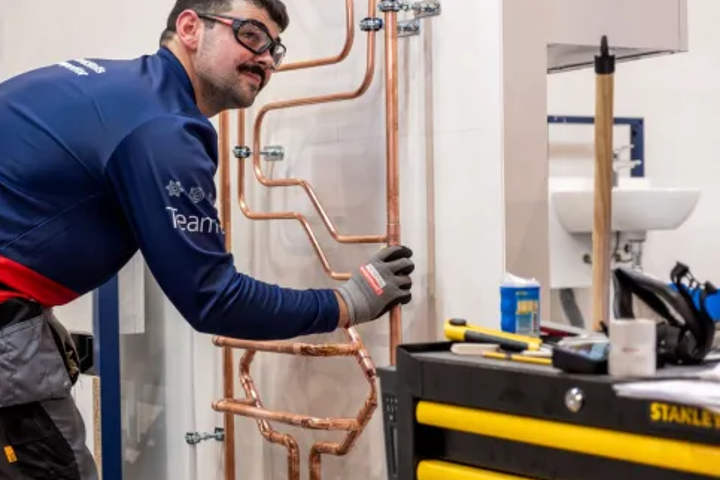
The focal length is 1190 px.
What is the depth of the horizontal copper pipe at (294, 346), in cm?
282.4
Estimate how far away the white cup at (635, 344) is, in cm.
140.6
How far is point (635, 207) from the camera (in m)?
2.939
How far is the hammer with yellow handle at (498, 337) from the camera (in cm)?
171.0
